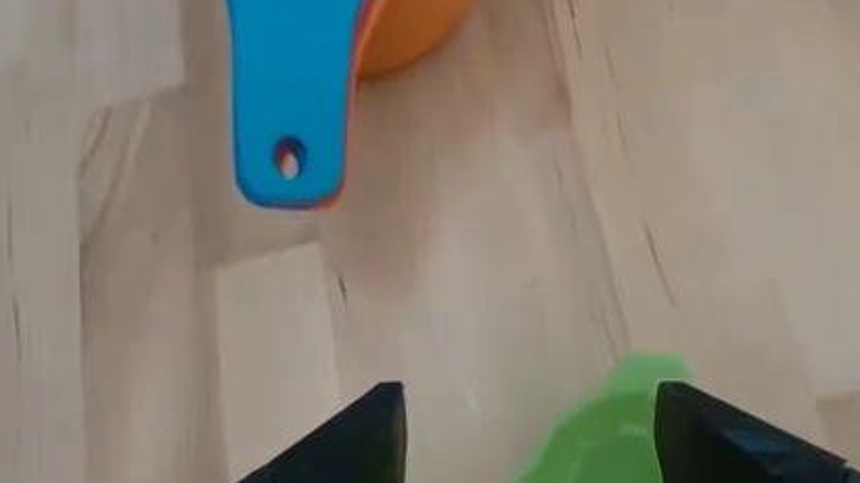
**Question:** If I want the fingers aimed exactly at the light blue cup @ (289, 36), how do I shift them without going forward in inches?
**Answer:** left 2.4; up 2.2

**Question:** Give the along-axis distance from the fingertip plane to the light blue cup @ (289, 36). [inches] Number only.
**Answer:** 3.9

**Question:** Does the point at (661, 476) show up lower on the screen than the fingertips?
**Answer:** yes

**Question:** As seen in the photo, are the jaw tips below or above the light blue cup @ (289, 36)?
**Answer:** below

